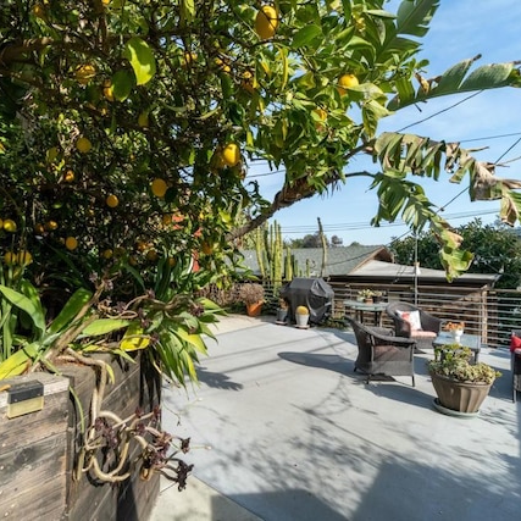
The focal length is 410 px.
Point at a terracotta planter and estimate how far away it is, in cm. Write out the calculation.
Position in the image: (459, 394)
Edges: (432, 384), (485, 399)
Apparent size = sqrt((485 - 432)^2 + (399 - 384)^2) = 55 px
True size: about 36.9 cm
Distance from the camera = focal length * true size / apparent size = 410 * 36.9 / 55 = 275.1 cm
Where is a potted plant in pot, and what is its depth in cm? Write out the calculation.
Position in the image: (460, 381)
Edges: (445, 345), (474, 415)
Apparent size = sqrt((474 - 445)^2 + (415 - 345)^2) = 76 px
True size: about 51.3 cm
Distance from the camera = focal length * true size / apparent size = 410 * 51.3 / 76 = 276.8 cm
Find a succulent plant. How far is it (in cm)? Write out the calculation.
Position in the image: (461, 366)
Edges: (430, 360), (502, 375)
Apparent size = sqrt((502 - 430)^2 + (375 - 360)^2) = 74 px
True size: about 51.1 cm
Distance from the camera = focal length * true size / apparent size = 410 * 51.1 / 74 = 283.1 cm
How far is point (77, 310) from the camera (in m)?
1.37
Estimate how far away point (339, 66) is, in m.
1.07
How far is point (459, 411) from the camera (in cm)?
281.0
